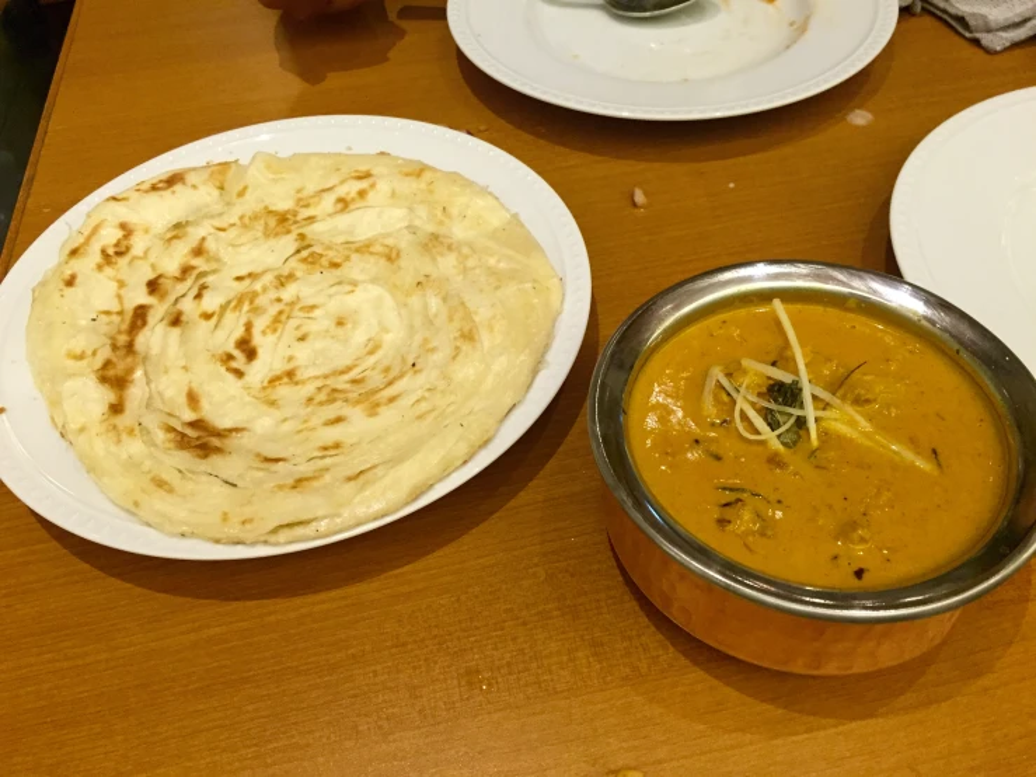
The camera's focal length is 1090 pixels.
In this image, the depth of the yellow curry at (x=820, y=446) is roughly 355 millimeters.
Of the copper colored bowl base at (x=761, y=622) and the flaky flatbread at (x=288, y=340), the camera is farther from the flaky flatbread.
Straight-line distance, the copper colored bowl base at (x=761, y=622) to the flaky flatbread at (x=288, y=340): 217 millimeters.
